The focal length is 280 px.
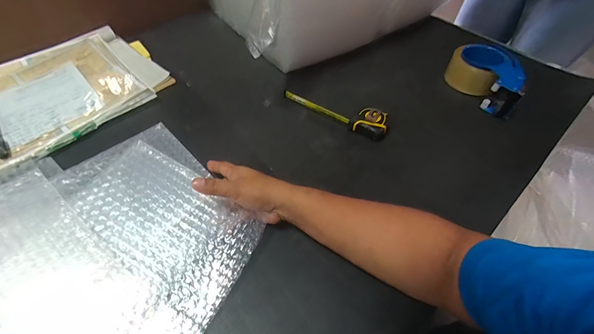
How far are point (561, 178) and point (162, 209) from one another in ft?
2.608

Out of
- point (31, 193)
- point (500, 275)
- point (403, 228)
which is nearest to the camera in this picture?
point (500, 275)

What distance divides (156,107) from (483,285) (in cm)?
54.8

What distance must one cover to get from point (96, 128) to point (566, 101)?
36.98 inches

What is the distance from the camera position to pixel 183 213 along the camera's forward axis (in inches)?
14.56

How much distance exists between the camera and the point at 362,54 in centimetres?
54.1

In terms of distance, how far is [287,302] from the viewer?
12.96 inches

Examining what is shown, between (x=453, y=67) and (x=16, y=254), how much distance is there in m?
0.737

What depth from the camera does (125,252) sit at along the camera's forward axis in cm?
33.3

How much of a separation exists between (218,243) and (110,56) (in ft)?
1.646

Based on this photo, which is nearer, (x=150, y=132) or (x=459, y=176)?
(x=150, y=132)

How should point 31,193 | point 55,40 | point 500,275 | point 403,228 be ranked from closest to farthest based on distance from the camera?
point 500,275
point 403,228
point 31,193
point 55,40

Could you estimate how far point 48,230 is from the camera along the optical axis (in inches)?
12.71

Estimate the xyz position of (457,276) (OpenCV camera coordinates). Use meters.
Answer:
(0.161, 0.110, 0.285)

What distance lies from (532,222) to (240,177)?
18.75 inches

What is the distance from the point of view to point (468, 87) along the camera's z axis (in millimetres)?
560

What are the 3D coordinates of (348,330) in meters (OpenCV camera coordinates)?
(0.058, 0.186, 0.320)

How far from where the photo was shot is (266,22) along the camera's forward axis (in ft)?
1.359

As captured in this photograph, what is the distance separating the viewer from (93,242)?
0.328 m

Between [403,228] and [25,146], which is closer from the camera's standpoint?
[403,228]

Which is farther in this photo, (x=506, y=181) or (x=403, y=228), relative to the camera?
(x=506, y=181)

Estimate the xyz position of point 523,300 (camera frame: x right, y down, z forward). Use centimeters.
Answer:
(18.0, 10.6, 22.4)

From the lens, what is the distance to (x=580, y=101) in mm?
604
